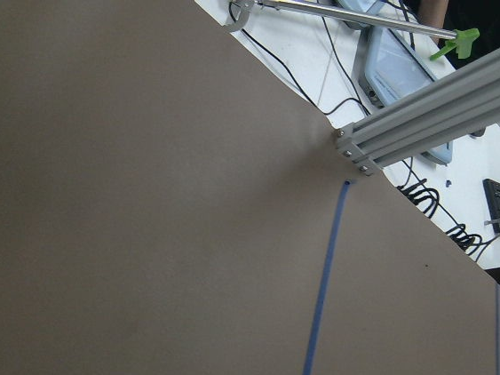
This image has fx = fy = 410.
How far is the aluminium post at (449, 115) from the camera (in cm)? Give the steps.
Actual size: about 6.3 cm
Edge pixels: (433, 83), (460, 136)
Size in pixels = sqrt((460 - 433)^2 + (136 - 83)^2) = 59 px
Distance from the camera = focal length * actual size / size in pixels = 410 * 6.3 / 59 = 43.8 cm
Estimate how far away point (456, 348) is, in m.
0.567
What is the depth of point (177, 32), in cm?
39.0
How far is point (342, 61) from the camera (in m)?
0.775
